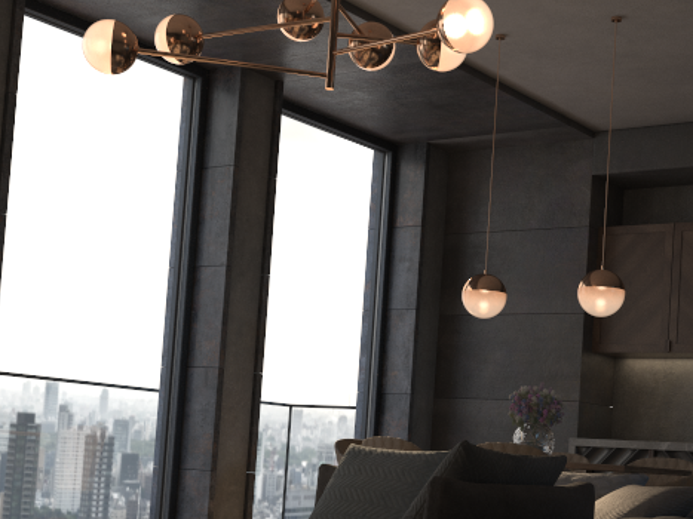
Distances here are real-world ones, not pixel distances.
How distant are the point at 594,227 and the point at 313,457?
247 cm

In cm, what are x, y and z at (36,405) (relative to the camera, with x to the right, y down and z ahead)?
(-163, 78, 704)

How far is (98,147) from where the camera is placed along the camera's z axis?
7466 mm

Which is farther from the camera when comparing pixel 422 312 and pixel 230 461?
pixel 422 312

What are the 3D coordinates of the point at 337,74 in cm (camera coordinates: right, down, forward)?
(-5, -110, 800)

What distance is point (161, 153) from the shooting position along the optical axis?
7830 mm

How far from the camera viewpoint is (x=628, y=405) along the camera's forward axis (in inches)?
353

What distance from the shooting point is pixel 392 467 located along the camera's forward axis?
5.01 metres

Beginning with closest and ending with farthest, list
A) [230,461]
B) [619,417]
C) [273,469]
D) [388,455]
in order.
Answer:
[388,455], [230,461], [273,469], [619,417]

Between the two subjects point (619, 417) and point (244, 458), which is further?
point (619, 417)

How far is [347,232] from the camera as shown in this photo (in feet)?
30.0

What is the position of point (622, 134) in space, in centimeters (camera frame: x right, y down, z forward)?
(186, -84, 882)

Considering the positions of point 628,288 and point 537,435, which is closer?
point 537,435

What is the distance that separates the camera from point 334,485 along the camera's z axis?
201 inches

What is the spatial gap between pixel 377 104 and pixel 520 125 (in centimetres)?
98

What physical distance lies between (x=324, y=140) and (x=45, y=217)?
2.42 m

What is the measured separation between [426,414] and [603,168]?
2143 mm

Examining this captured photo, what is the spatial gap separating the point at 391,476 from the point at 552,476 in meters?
1.42

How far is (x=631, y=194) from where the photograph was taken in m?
9.24

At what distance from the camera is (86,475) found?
23.9ft

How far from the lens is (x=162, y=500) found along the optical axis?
7693 millimetres

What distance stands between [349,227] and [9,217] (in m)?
2.81

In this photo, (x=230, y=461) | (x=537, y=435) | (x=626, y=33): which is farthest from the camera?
(x=230, y=461)
